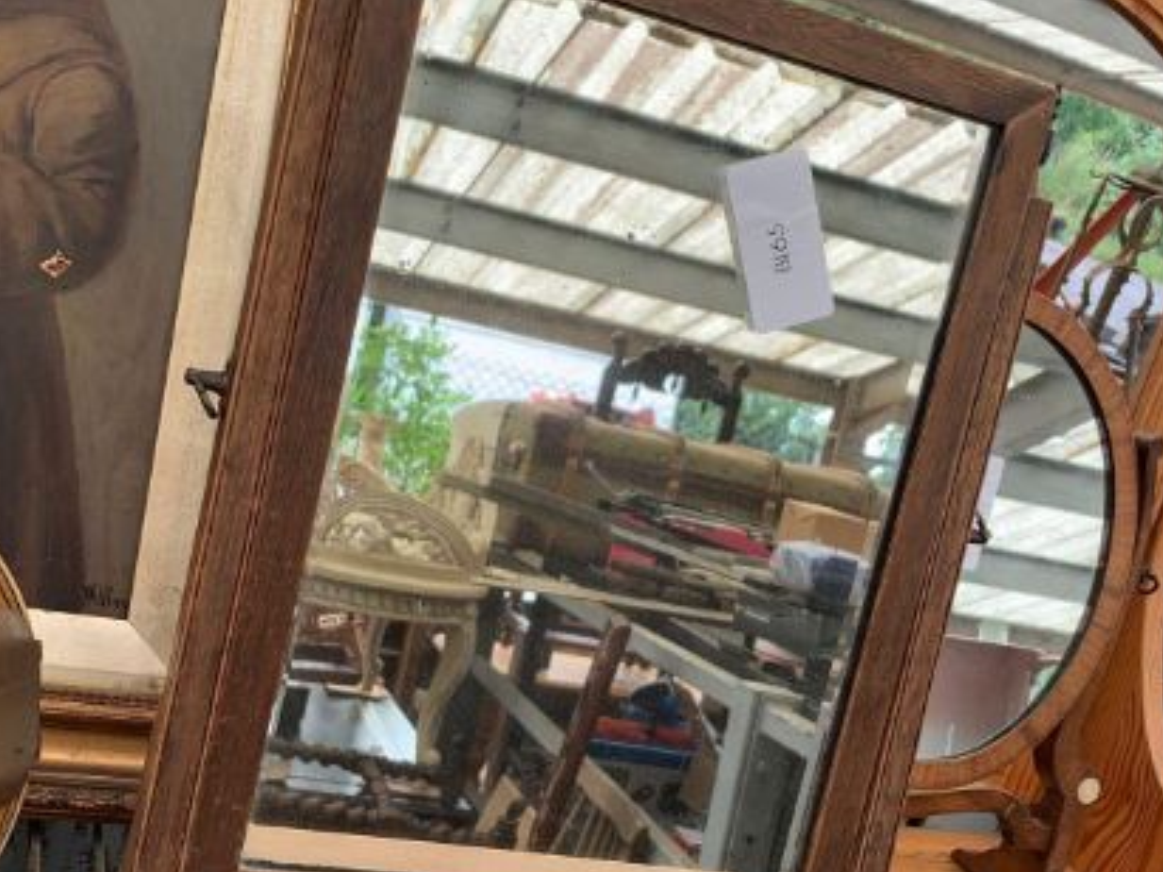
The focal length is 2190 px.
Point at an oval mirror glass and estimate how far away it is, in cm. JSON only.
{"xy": [1022, 556], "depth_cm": 120.7}
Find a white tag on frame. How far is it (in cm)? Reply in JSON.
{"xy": [779, 239], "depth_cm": 97.6}
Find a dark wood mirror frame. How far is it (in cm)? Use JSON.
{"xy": [307, 406], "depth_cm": 89.7}
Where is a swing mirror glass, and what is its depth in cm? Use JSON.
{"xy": [609, 451], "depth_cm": 97.0}
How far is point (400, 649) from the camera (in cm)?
94.8
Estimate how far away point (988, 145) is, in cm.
99.3
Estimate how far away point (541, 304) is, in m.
0.949
